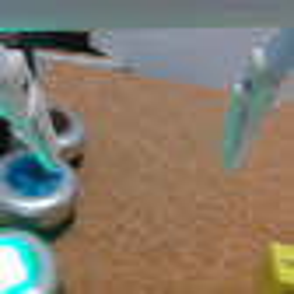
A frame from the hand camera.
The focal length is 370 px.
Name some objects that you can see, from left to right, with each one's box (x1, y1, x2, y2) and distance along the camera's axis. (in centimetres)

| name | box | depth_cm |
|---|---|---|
| round silver push button | [0, 150, 77, 231] | 26.8 |
| round silver push button | [0, 228, 60, 294] | 22.7 |
| round silver push button | [10, 105, 84, 161] | 34.5 |
| yellow cube | [259, 242, 294, 294] | 27.2 |

